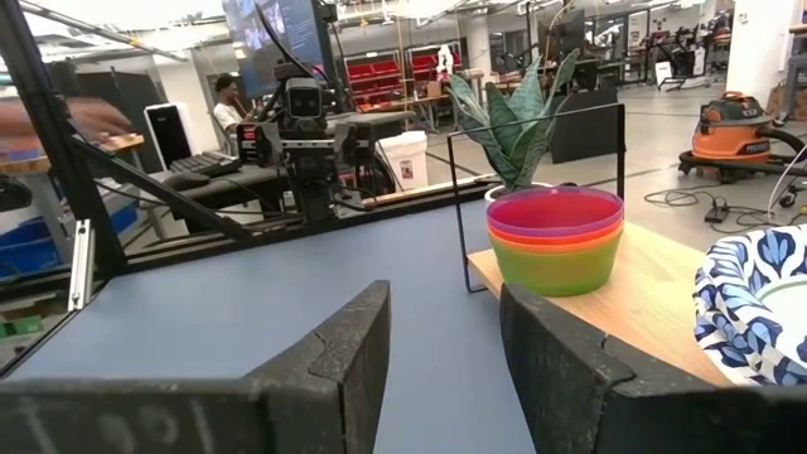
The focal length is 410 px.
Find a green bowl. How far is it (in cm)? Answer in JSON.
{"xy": [570, 273], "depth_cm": 34.2}
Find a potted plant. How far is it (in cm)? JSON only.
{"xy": [513, 144], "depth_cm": 51.2}
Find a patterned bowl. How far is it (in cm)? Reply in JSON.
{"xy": [749, 295], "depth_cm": 22.4}
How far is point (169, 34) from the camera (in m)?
3.543
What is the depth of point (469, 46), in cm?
414.7
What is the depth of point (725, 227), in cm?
229.7
